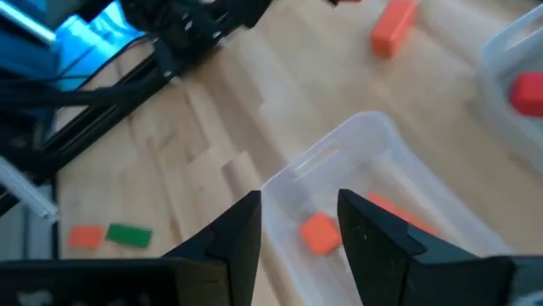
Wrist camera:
From the viewpoint of this photo, point [193, 52] is 472 mm away.
The camera sees point [53, 138] at a depth of 545 mm.
Measured from the camera, point [356, 60] is 363 mm away.
Comparing how far point [131, 126] and point [247, 243] are from the camera, the nearer is point [247, 243].
